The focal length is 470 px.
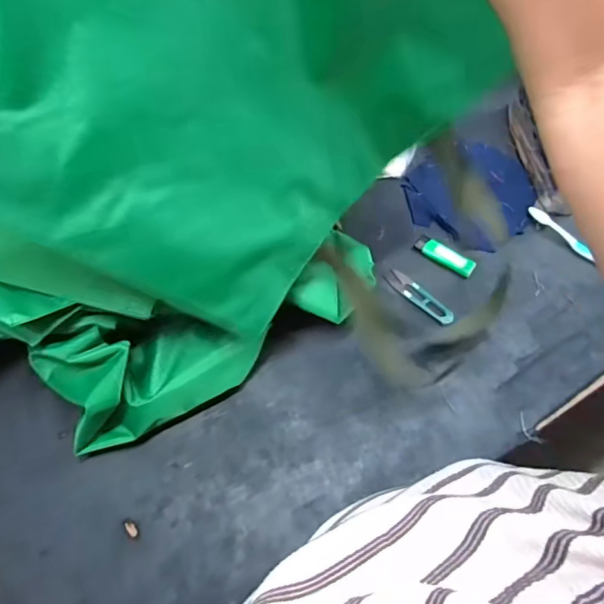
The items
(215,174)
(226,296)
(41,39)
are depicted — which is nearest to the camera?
(41,39)

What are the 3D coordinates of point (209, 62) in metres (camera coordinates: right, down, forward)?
(-0.073, -0.191, 0.371)

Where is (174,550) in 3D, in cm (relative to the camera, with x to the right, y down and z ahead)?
(-12.5, 24.8, 50.8)

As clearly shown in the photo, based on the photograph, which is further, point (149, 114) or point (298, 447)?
point (298, 447)

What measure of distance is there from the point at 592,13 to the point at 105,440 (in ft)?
1.79

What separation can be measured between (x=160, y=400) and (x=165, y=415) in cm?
1.7

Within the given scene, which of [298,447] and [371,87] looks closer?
[371,87]

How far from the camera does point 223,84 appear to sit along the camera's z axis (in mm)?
383

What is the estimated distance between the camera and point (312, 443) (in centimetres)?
52.9

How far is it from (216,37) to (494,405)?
1.496 feet

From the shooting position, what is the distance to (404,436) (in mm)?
523

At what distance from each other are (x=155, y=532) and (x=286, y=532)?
0.13m

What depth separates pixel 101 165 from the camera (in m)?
0.39

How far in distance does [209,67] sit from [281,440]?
0.38 m

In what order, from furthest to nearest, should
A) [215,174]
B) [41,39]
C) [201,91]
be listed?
1. [215,174]
2. [201,91]
3. [41,39]

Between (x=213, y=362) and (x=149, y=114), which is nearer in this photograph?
(x=149, y=114)

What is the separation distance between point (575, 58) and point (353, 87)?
230 mm

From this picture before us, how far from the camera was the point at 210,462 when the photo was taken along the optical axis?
0.53m

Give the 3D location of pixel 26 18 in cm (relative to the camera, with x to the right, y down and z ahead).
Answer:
(-18.4, -19.1, 32.3)

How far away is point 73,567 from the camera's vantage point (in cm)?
51.2

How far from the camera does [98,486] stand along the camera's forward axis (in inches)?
21.12

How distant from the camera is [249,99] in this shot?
1.290 feet

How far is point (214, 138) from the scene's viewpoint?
40.7 cm
